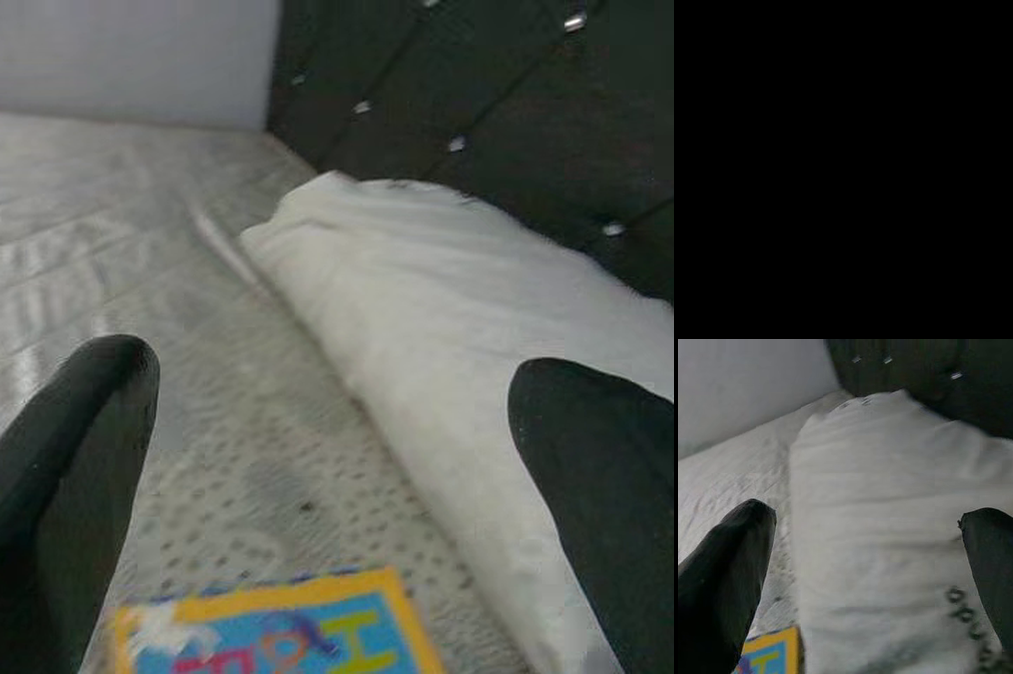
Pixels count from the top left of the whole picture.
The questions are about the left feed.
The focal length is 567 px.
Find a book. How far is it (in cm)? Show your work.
Position in the image: (280, 631)
Edge pixels: (111, 621), (420, 621)
Apparent span = 420 - 111 = 309 px
True span: about 19.3 cm
Distance = focal length * true span / apparent span = 567 * 19.3 / 309 = 35.4 cm
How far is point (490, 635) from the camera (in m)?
0.37
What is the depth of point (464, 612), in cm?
38.7
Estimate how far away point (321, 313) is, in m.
0.56
